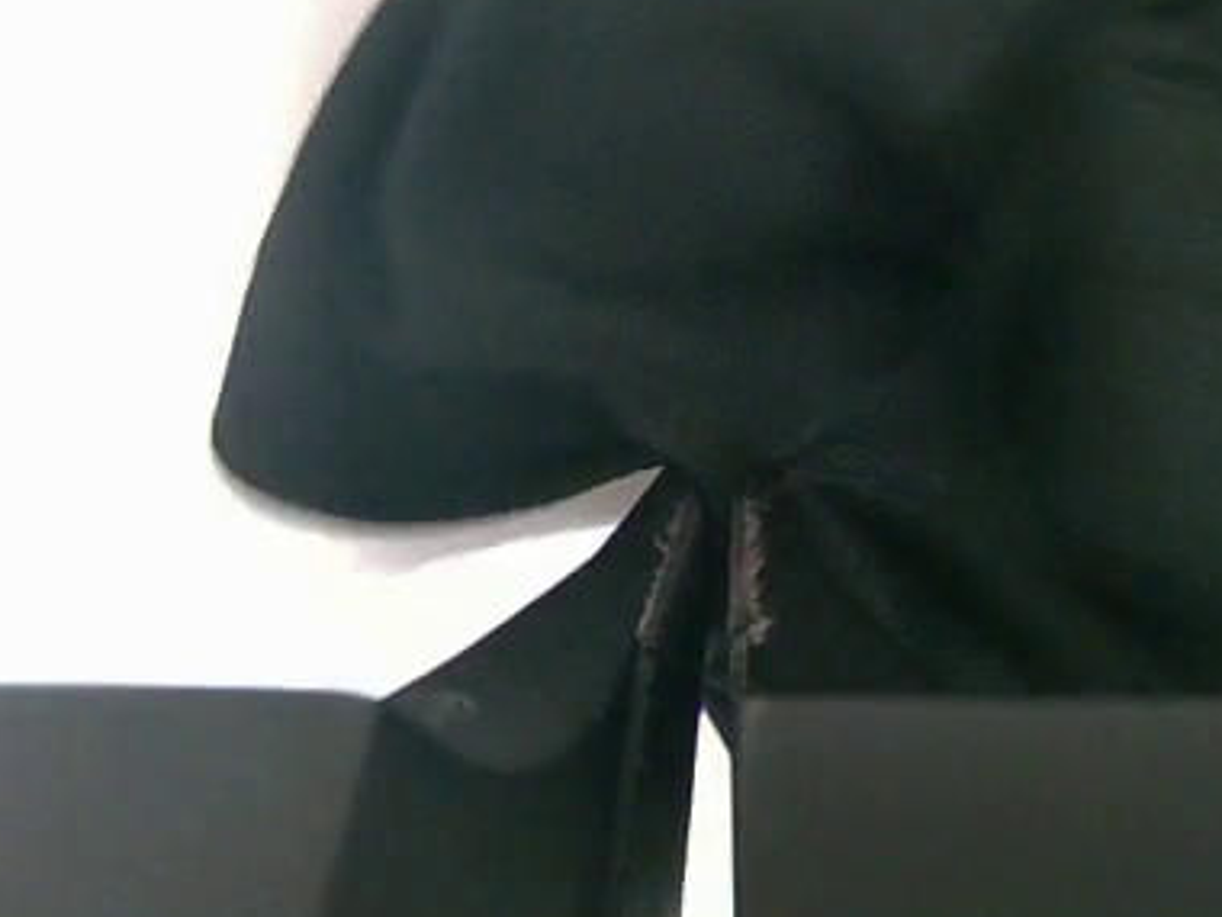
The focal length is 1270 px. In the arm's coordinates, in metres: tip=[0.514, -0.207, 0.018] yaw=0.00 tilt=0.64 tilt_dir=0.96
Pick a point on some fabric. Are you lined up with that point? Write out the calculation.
Fabric: at (1111, 72)
Going straight down, the gripper lands at: (699, 442)
Gap right in the image ≈ 0.053 m
Gap up in the image ≈ 0.043 m
Image right, in the arm's axes = (cos(yaw), sin(yaw)) = (cos(0.00), sin(0.00)) = (1.000, 0.000)
Image up, in the arm's axes = (-sin(yaw), cos(yaw)) = (0.000, 1.000)
Move = gap right × image right + gap up × image up = 0.053 × (1.000, 0.000) + 0.043 × (0.000, 1.000) = (0.053, 0.043) m
New position = tip + move = (0.514, -0.207) + (0.053, 0.043) = (0.567, -0.164) m
Length of the move = √(0.053² + 0.043²) = 0.068 m
Lined up (within 0.02 m)? 0.068 ≥ 0.02, so no
